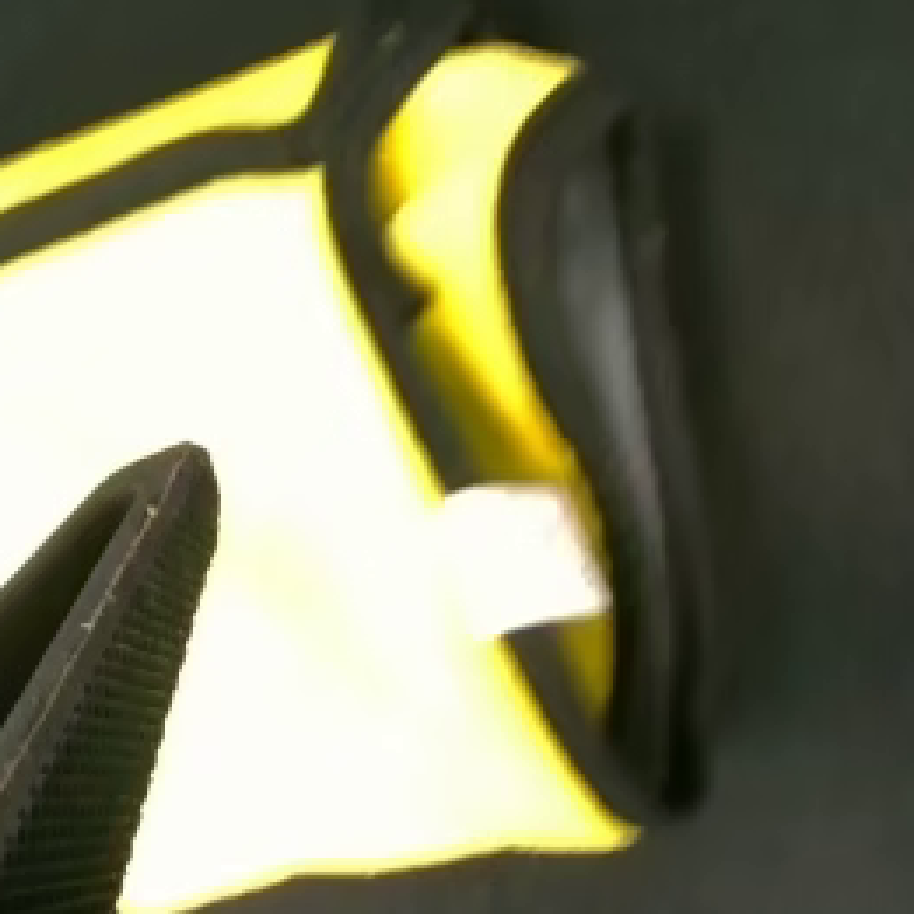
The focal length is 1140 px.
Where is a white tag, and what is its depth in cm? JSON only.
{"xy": [513, 537], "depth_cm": 19.5}
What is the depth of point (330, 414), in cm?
19.9
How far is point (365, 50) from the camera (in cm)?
19.8
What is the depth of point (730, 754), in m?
0.262
